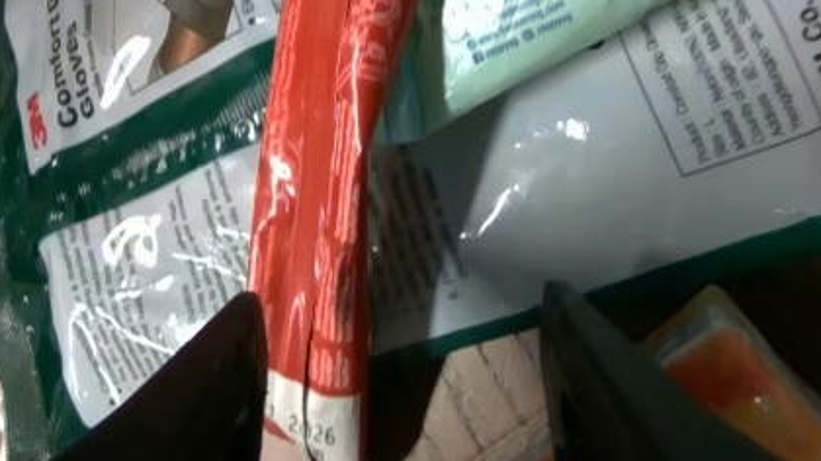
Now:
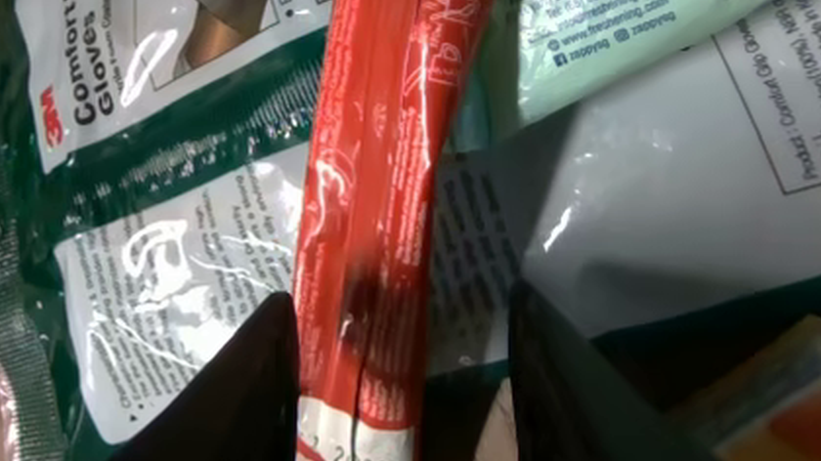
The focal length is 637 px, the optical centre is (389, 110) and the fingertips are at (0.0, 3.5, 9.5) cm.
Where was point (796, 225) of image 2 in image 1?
[693, 204]
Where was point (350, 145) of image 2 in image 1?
[296, 137]
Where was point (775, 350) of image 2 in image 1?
[679, 316]
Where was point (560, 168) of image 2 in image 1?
[489, 158]
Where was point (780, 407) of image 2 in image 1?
[667, 359]
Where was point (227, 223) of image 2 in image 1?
[197, 215]
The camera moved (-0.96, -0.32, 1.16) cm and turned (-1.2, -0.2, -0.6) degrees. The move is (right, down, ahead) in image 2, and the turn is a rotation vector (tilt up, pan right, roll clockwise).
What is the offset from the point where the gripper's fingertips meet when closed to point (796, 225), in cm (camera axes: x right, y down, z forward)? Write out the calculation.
Same point in image 1: (693, 204)
Lens distortion: small
Without the rotation = (693, 204) rotated by (1.2, 0.2, 0.6) degrees = (694, 194)
Disparity in x = 694 - 796 = -102 px
Pixels from centre = 694 - 389 = 305 px
Depth = (focal length * move right - pixels from centre * move ahead) / disparity = (637 * (-0.96) - 305 * 1.16) / (-102) = (-611.52 - 353.8) / (-102) = -965.32 / (-102) = 9.5 cm
Right of the camera = (x - centre x) * depth / focal length = (796 - 389) * 9.5 / 637 = 6.1 cm
Down from the camera = (y - centre y) * depth / focal length = (225 - 110) * 9.5 / 637 = 1.7 cm
From the fingertips = (right, down, depth) - fingertips = (6.1, 1.7, 9.5) - (0.0, 3.5, 9.5) = (6.1, -1.8, 0.0) cm
Between the fingers? no
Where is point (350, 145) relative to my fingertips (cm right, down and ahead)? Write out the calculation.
Same point in image 1: (296, 137)
Lens distortion: small
Without the rotation = (296, 137) rotated by (1.2, 0.2, 0.6) degrees = (298, 123)
Disparity in x = 298 - 350 = -52 px
Pixels from centre = 298 - 389 = -91 px
Depth = (focal length * move right - pixels from centre * move ahead) / disparity = (637 * (-0.96) - (-91) * 1.16) / (-52) = (-611.52 - (-105.56)) / (-52) = -505.96 / (-52) = 9.7 cm
Right of the camera = (x - centre x) * depth / focal length = (350 - 389) * 9.7 / 637 = -0.6 cm
Down from the camera = (y - centre y) * depth / focal length = (145 - 110) * 9.7 / 637 = 0.5 cm
From the fingertips = (right, down, depth) - fingertips = (-0.6, 0.5, 9.7) - (0.0, 3.5, 9.5) = (-0.6, -3.0, 0.2) cm
Between the fingers? no
